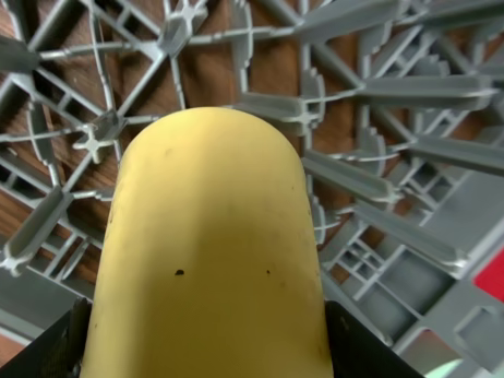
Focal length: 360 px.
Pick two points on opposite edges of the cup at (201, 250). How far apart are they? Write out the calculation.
Physical size ≈ 5.7 cm
Edge pixels: (103, 250), (315, 250)
Size in pixels = 315 − 103 = 212 px
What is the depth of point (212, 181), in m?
0.090
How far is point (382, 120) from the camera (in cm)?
21.9
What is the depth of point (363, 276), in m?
0.253
